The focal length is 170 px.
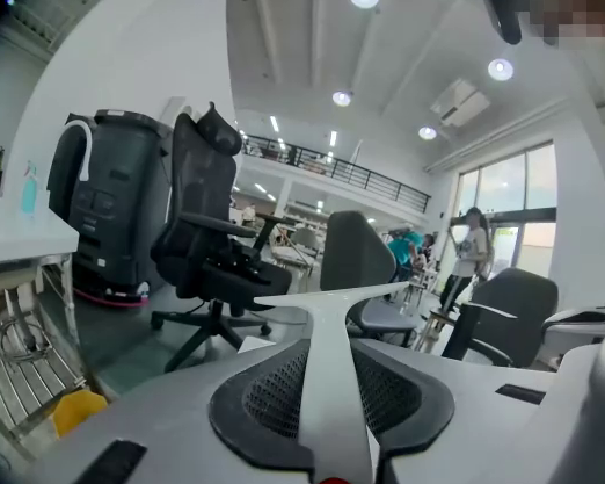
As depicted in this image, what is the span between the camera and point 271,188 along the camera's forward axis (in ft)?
20.91

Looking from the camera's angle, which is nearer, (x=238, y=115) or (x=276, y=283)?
(x=276, y=283)

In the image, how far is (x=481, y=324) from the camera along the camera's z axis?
17.7 centimetres

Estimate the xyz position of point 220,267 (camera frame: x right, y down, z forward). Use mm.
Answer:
(-320, 96, 660)

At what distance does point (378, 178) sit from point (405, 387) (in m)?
6.69

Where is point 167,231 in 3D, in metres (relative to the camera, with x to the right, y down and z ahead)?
(-0.487, -0.043, 0.566)

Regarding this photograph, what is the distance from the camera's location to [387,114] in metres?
4.96

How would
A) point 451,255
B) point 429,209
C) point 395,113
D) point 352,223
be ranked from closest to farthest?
point 352,223 < point 451,255 < point 395,113 < point 429,209

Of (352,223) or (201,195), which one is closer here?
(352,223)

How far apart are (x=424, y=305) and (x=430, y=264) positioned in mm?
2158

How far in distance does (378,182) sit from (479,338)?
649.1cm

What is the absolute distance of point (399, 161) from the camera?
5.59 metres

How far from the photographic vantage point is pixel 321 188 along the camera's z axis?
568.6 cm

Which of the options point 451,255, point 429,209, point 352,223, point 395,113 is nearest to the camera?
point 352,223

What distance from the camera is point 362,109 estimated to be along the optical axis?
17.035 feet

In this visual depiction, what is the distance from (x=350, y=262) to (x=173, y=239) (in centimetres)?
65.4

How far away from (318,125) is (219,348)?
272.88 inches

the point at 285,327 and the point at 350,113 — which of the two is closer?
the point at 285,327

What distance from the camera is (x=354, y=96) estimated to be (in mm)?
4959

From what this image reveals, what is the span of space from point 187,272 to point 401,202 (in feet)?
21.62

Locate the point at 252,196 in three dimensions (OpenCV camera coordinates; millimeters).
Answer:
(-1956, -1748, 6686)

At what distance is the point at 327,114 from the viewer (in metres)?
5.43

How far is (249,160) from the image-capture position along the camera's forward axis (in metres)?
5.64
